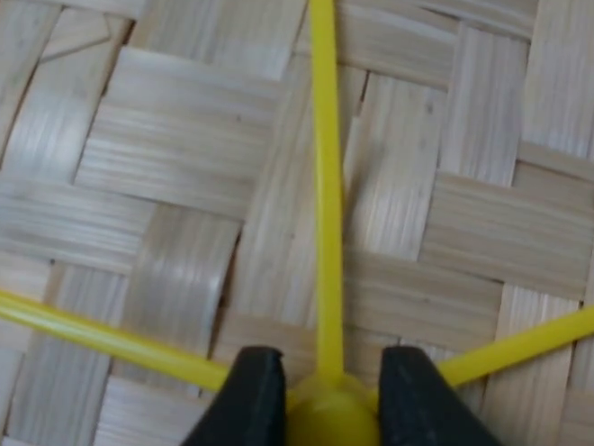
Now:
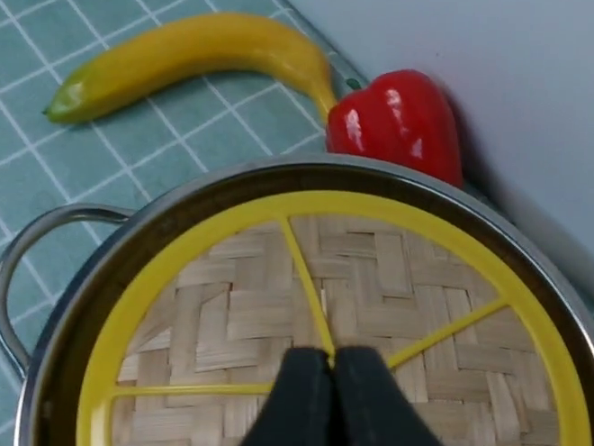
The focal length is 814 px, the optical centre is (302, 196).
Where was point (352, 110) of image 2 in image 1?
out of view
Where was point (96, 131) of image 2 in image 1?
out of view
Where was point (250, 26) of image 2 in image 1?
out of view
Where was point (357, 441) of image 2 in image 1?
on the gripper
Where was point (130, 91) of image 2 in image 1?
out of view
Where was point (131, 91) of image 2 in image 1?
out of view
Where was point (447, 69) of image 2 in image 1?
out of view
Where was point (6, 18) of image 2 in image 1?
out of view
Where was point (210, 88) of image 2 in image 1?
out of view
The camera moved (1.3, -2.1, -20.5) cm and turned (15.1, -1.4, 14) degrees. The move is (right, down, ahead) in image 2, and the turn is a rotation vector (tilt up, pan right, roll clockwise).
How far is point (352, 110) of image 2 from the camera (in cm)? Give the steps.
Match in image 1: out of view, so can't triangulate
Estimated depth ≈ 48.3 cm
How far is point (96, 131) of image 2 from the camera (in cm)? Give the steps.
Match in image 1: out of view, so can't triangulate
Estimated depth ≈ 53.6 cm
